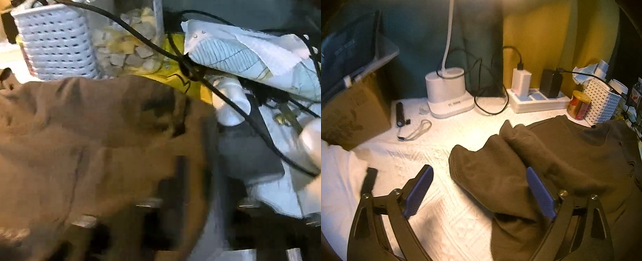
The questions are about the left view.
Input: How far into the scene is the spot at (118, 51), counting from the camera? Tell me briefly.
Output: Looks like 19.3 centimetres.
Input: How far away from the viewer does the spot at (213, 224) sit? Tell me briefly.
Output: Roughly 14.6 centimetres from the viewpoint.
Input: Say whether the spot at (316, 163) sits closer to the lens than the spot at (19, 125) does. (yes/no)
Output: yes
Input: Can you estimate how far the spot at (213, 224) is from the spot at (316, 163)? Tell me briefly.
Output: 10.3 centimetres or so.
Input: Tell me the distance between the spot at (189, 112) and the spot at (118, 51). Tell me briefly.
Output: My estimate is 8.8 centimetres.
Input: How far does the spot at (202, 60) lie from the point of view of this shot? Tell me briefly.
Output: The spot at (202, 60) sits about 15.5 centimetres away.
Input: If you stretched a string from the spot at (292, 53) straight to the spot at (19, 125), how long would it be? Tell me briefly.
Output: Around 28.8 centimetres, point to point.
